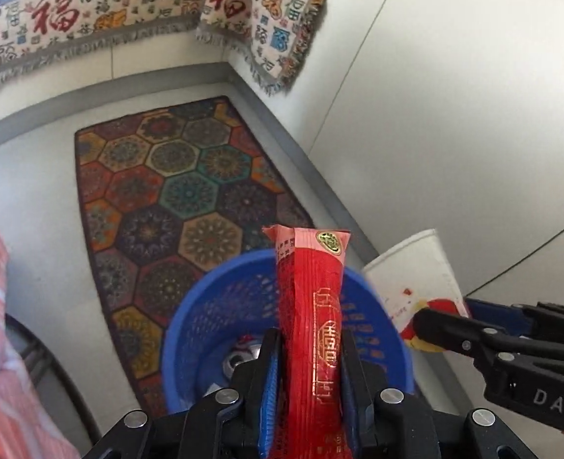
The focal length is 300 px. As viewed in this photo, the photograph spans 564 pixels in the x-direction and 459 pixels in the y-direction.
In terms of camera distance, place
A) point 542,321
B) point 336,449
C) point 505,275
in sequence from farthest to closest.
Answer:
1. point 505,275
2. point 542,321
3. point 336,449

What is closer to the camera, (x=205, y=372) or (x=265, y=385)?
(x=265, y=385)

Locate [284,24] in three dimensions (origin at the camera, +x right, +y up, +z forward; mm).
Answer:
(-5, 401, 498)

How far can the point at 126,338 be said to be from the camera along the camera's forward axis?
43.8cm

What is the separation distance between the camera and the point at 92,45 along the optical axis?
0.525m

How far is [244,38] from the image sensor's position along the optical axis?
0.625 meters

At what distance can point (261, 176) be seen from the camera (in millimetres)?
711

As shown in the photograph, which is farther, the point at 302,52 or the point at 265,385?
the point at 302,52

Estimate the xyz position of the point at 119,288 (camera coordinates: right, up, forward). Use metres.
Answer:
(-0.291, -0.096, 0.481)

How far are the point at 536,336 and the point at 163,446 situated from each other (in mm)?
182

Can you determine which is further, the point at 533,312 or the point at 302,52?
the point at 302,52

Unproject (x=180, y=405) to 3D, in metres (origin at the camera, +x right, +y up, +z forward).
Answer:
(-0.087, -0.140, 0.209)

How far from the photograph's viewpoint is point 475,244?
36.4cm

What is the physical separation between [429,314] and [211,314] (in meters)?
0.249

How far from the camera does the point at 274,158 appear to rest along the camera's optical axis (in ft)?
2.483

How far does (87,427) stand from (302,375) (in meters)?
0.475

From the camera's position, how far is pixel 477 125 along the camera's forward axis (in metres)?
0.315

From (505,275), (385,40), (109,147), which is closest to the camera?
(505,275)

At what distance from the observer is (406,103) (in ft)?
1.307

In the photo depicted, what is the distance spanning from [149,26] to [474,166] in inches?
29.76

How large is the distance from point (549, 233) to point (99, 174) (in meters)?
0.818

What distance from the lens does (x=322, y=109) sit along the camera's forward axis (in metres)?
0.555

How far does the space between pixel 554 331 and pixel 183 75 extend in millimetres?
952
